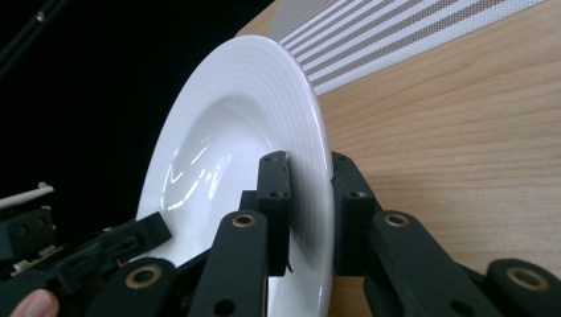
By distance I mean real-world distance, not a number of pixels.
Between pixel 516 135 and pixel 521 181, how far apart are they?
0.080 feet

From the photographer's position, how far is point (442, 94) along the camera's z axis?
0.587ft

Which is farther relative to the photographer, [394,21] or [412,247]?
[394,21]

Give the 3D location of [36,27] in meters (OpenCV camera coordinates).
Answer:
(-0.809, -0.437, 0.950)

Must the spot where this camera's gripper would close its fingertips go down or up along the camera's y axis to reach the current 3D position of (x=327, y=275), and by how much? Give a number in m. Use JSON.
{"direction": "down", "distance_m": 0.025}

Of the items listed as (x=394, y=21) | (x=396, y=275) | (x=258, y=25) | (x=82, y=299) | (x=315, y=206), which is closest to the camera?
(x=396, y=275)

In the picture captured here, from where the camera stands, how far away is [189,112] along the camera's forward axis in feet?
0.706

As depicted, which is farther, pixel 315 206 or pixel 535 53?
pixel 535 53

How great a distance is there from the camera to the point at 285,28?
0.437 meters

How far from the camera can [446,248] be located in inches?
5.41

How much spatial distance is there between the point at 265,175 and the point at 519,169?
0.403ft

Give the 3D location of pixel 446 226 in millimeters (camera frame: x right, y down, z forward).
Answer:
(83, 34, 142)

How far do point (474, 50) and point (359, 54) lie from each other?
104 millimetres

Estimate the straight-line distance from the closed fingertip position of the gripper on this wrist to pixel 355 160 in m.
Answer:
0.105

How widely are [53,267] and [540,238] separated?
0.263 meters

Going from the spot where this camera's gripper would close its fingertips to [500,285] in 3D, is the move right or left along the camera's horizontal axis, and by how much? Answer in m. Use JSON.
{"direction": "right", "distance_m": 0.030}

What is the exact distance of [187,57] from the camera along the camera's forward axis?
4.305ft

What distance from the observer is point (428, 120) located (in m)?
0.178

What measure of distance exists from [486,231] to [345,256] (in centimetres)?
9.4

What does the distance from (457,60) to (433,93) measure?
25mm

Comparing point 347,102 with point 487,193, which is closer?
point 487,193

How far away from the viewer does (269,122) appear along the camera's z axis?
13.6cm

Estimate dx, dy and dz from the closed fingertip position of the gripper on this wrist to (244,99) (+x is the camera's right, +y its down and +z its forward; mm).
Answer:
(-30, -41, 55)

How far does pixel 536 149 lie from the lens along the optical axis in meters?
0.130

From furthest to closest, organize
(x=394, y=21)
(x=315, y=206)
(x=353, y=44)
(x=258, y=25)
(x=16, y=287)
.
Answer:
1. (x=258, y=25)
2. (x=353, y=44)
3. (x=394, y=21)
4. (x=16, y=287)
5. (x=315, y=206)

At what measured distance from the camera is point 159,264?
0.185 ft

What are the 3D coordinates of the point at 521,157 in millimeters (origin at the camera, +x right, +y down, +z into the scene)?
(112, 0, 132)
